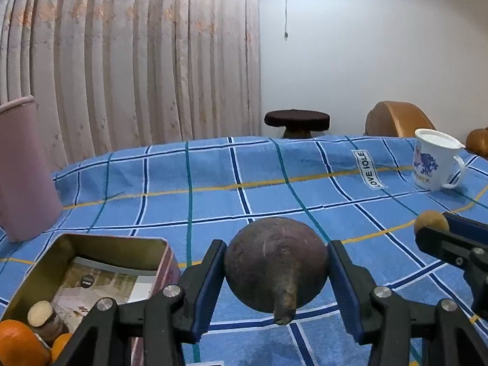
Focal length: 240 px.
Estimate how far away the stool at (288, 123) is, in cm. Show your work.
Actual span ≈ 57.5 cm
Edges: (265, 123), (329, 123)
Apparent span = 329 - 265 = 64 px
Depth = focal length · actual span / apparent span = 240 · 57.5 / 64 = 215.6 cm
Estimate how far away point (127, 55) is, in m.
0.910
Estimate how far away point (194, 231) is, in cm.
27.3
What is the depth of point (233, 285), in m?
0.098
